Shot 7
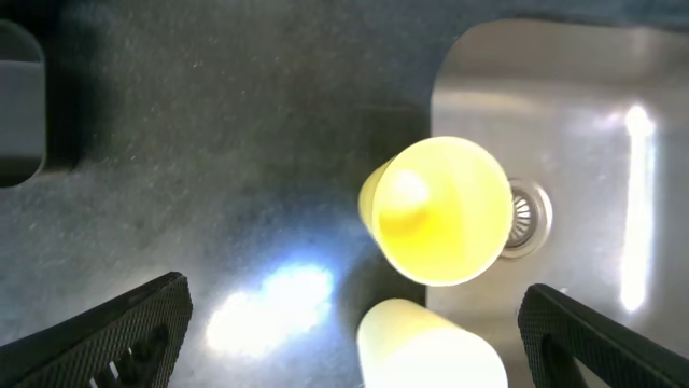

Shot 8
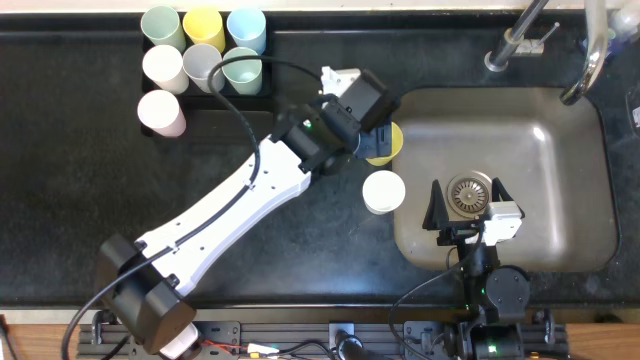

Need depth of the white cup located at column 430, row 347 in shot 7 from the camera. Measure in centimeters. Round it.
17
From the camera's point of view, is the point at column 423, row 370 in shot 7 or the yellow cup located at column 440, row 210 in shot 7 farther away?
yellow cup located at column 440, row 210 in shot 7
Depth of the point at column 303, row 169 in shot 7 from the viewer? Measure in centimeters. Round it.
25
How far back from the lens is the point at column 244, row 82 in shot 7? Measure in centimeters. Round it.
24
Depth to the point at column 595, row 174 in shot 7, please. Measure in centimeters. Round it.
30
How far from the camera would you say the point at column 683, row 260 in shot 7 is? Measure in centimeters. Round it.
29
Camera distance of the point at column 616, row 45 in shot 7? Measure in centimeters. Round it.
30
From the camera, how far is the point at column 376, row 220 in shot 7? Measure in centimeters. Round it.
17
